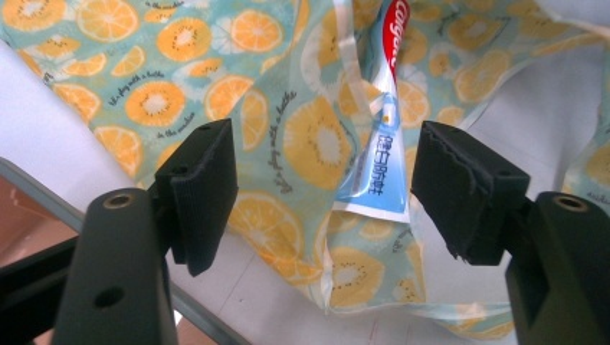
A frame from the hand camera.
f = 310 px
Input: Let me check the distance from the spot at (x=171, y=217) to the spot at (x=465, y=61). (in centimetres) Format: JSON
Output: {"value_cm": 28.4}
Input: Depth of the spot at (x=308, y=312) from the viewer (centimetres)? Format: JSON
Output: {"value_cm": 20.2}
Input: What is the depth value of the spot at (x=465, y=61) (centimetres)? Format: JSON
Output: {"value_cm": 27.4}
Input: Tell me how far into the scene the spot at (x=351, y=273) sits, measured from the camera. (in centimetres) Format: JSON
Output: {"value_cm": 20.2}
